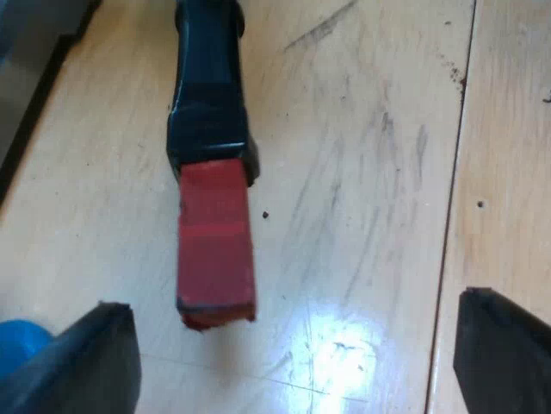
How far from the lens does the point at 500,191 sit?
11.78 inches

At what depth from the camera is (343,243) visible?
0.289 meters

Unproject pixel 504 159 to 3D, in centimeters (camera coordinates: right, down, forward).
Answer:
(12.9, -3.5, 30.6)

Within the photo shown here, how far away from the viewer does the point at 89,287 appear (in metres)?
0.281

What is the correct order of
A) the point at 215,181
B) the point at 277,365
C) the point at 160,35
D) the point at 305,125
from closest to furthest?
the point at 215,181 < the point at 277,365 < the point at 305,125 < the point at 160,35

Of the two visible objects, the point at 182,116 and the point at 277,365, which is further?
the point at 277,365

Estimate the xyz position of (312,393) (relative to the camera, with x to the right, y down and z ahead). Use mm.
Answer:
(15, 86, 260)

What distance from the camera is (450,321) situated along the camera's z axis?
272mm

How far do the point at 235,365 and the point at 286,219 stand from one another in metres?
0.084

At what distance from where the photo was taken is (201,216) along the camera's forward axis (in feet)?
0.442

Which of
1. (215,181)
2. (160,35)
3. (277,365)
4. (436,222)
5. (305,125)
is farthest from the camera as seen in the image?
(160,35)

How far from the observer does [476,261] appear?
28.4cm

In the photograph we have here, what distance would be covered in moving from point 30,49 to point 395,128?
0.214 metres

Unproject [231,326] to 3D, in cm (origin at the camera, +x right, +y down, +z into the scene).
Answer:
(-2.7, 5.5, 27.2)

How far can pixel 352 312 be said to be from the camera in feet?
0.901

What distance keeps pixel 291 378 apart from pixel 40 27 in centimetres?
23.8

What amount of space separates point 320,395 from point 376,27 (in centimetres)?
23.4

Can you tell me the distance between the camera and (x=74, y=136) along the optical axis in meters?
0.317

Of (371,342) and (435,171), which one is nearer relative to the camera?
(371,342)

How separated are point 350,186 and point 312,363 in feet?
0.335

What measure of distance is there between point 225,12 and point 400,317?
174 mm

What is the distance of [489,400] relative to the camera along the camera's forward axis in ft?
0.341

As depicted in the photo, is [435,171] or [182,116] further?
[435,171]
